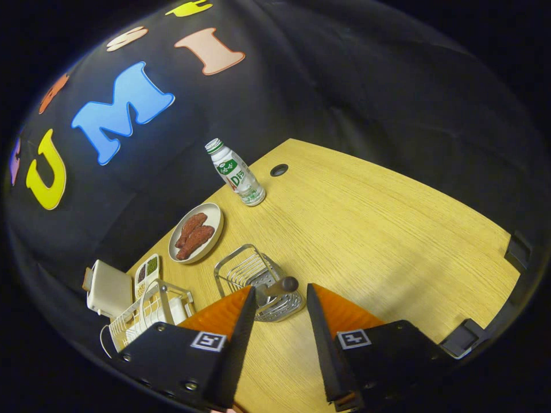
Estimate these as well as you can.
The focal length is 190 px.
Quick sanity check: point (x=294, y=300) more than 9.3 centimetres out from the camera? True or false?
true
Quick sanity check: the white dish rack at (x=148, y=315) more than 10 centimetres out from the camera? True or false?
true
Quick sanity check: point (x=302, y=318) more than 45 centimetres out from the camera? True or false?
false
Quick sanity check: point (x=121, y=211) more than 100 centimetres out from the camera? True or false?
false
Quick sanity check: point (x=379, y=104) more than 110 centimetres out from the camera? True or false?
false
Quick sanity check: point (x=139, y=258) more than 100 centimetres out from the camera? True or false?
false
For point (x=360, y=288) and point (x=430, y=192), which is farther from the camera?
point (x=430, y=192)
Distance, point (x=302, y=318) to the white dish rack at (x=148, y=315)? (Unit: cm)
about 41.5 centimetres
